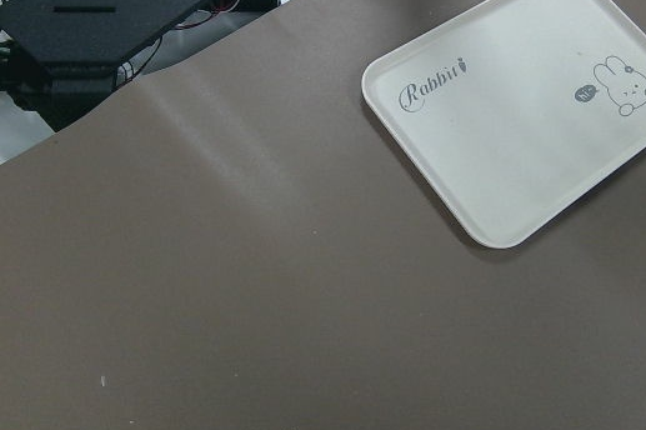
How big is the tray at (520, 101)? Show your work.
Real size ~ 22.4 cm
Edge pixels: (466, 11), (597, 183)
Size in pixels = sqrt((597 - 466)**2 + (183 - 11)**2) = 216 px
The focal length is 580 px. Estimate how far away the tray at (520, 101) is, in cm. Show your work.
Depth = focal length * real size / size in pixels = 580 * 22.4 / 216 = 60.1 cm
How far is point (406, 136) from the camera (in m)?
0.55
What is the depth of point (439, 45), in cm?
59.9
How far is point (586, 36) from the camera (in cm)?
63.2
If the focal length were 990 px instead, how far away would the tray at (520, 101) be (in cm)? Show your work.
Depth = focal length * real size / size in pixels = 990 * 22.4 / 216 = 102.7 cm
